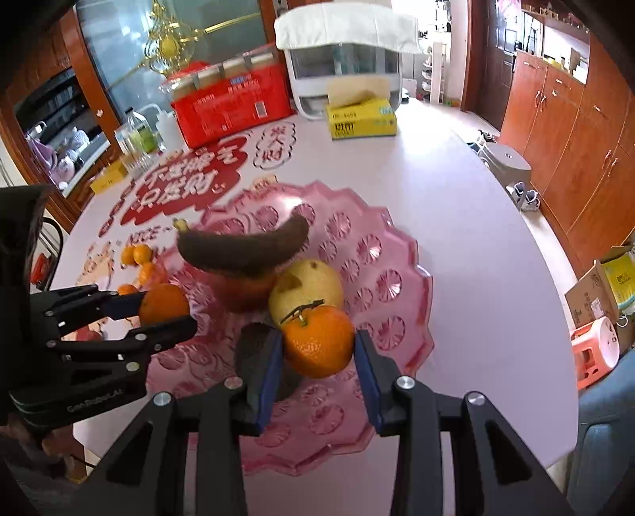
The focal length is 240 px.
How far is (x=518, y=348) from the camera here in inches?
7.45

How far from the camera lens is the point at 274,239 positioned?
0.675 ft

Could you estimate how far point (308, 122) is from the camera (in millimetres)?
491

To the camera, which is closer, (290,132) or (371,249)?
(371,249)

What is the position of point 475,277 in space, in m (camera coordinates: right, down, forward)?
(0.184, 0.005, 0.242)

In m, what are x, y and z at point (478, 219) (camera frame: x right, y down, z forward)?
(0.229, -0.077, 0.285)

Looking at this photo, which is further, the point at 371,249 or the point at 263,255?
the point at 371,249

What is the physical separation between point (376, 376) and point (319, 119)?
1.864ft

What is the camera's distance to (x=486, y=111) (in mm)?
1832

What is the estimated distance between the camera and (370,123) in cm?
39.2

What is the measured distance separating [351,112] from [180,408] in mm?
493

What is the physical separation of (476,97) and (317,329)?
3416 mm

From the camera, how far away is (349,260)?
0.24 m

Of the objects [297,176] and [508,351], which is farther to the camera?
[297,176]

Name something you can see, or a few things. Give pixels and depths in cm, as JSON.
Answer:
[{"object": "yellow pear", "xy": [306, 284], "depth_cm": 19.5}, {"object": "stemmed mandarin", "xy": [320, 341], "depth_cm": 10.9}]

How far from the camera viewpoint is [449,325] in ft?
0.72

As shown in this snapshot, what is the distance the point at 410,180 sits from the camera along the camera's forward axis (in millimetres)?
338

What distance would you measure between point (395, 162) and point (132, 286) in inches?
18.03
